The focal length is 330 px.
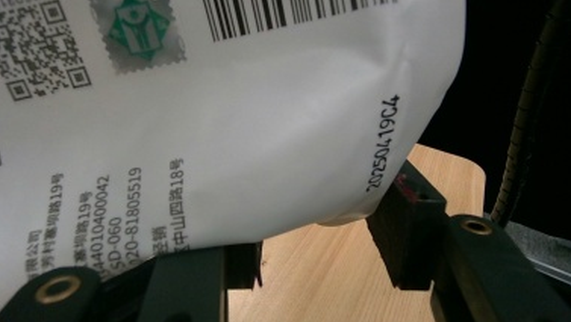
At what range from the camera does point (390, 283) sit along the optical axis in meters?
0.220

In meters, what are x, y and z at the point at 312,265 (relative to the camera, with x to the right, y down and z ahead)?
(0.019, 0.072, 0.227)

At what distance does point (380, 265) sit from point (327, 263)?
0.038 meters

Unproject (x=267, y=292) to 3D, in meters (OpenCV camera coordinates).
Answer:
(-0.011, 0.083, 0.208)

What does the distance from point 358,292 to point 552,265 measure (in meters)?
1.154

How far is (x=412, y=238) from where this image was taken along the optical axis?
0.072 m

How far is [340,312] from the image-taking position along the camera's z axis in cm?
20.1

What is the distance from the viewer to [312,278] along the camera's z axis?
21.8cm

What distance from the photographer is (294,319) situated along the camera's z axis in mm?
194

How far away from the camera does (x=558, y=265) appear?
102.8 cm

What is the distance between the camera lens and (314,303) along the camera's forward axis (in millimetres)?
204

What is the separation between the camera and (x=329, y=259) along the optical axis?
0.233 metres

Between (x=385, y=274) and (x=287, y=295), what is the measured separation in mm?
70

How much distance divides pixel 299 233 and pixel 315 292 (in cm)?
5.0

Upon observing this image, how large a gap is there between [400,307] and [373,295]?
1.7 cm

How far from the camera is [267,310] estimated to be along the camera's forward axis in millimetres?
198

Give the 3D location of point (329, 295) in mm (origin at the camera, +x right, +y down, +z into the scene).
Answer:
(28, 85, 210)
